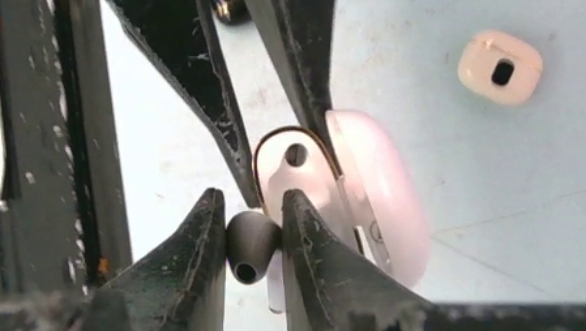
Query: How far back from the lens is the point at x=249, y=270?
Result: 142 millimetres
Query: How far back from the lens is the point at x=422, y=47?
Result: 406 millimetres
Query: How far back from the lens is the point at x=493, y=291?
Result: 406 millimetres
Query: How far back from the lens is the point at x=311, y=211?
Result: 125 millimetres
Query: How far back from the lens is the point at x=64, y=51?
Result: 395 millimetres
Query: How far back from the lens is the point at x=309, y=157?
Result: 162 millimetres
